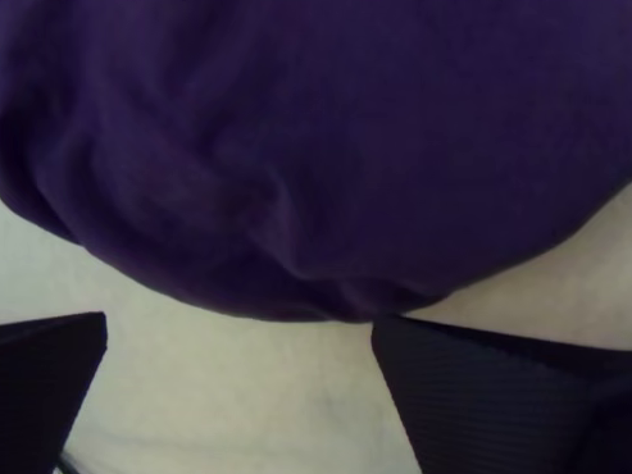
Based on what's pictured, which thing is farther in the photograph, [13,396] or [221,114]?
[221,114]

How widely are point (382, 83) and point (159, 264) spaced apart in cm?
9.4

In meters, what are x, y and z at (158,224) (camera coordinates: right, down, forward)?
(-0.053, -0.004, 0.142)

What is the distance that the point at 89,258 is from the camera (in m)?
0.183

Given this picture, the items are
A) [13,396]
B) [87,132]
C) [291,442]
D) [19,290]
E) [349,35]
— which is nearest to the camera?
[13,396]

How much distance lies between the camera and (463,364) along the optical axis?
0.244 feet

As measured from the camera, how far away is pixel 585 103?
0.360 ft

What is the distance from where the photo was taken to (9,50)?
14.0 centimetres

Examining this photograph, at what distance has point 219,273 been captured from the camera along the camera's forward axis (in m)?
0.142

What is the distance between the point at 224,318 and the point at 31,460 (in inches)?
4.25

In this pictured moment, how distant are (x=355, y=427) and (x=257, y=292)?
72 mm

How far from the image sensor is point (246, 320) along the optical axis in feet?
0.544

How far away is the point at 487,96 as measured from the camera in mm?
117

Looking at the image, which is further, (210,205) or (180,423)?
(180,423)

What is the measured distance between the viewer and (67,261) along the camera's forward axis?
0.615ft

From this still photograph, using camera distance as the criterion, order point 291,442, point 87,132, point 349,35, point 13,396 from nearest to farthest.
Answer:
point 13,396 < point 349,35 < point 87,132 < point 291,442

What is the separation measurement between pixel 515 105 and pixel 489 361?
8.1 centimetres

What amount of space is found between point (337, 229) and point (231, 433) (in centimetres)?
11.8

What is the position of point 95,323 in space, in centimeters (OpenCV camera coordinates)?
(-4.9, 2.0, 8.9)

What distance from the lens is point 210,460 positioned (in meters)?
0.195

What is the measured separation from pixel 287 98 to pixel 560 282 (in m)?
0.106

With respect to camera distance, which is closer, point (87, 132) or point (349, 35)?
point (349, 35)

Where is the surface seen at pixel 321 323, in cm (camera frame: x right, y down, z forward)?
(0.2, 3.1, 15.7)
